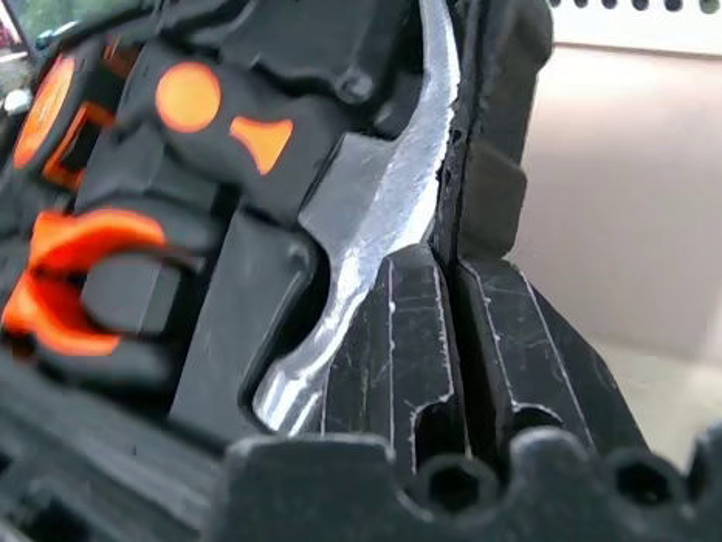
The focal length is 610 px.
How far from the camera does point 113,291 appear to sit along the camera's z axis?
0.535 feet

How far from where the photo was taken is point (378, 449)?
53mm

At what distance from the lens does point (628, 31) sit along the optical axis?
23.1cm

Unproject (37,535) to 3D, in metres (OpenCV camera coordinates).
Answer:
(-0.074, 0.061, 0.146)

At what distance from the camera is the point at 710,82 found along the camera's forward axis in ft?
0.763

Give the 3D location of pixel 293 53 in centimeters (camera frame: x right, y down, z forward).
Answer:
(-1.6, -5.3, 14.8)

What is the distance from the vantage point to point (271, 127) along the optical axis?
0.142 metres

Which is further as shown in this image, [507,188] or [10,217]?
[10,217]

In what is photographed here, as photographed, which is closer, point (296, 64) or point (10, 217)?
point (296, 64)

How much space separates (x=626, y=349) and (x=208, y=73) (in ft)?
0.449

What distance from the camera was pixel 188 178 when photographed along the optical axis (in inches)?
6.31

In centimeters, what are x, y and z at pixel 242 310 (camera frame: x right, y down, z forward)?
(-2.5, 0.8, 13.2)

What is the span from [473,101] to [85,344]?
11.5cm

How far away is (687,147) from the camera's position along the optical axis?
0.214 metres

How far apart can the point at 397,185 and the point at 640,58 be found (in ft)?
0.646

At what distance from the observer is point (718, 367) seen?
154mm

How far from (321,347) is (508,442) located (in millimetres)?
62

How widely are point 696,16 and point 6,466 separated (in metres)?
0.259

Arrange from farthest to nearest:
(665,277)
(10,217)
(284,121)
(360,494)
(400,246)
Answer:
(10,217)
(665,277)
(284,121)
(400,246)
(360,494)

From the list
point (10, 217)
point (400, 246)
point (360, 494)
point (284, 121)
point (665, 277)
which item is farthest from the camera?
point (10, 217)

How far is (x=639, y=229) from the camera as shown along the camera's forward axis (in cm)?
19.6

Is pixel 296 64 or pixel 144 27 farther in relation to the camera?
pixel 144 27
